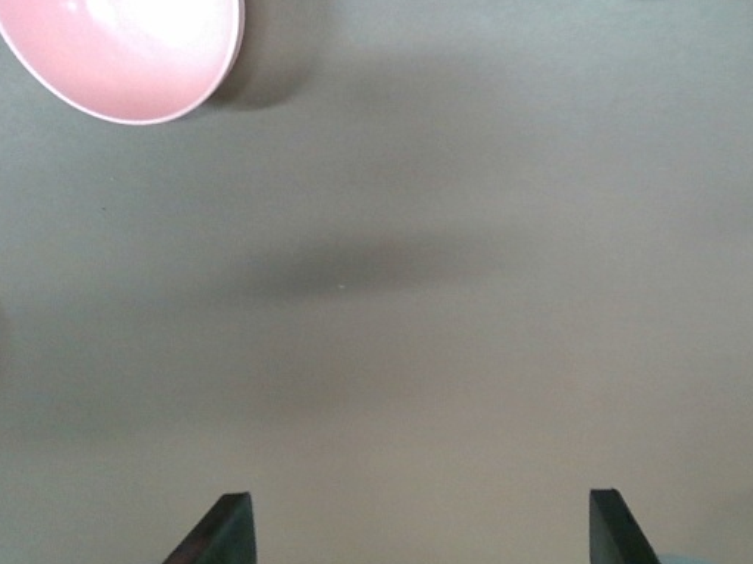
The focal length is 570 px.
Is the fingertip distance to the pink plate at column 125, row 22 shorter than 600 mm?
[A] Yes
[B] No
A
